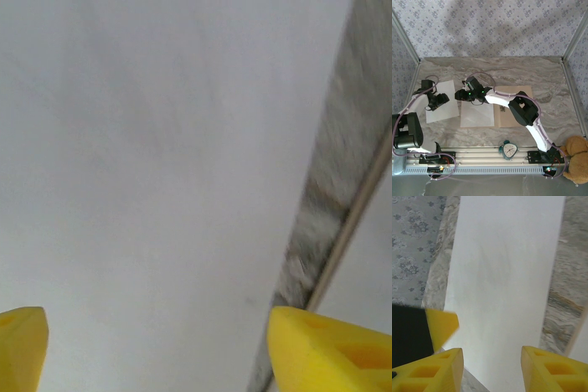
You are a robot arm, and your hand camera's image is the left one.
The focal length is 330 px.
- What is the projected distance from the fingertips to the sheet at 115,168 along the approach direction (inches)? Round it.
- Around 2 inches forward.
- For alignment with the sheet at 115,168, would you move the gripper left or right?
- Left for the sheet at 115,168.
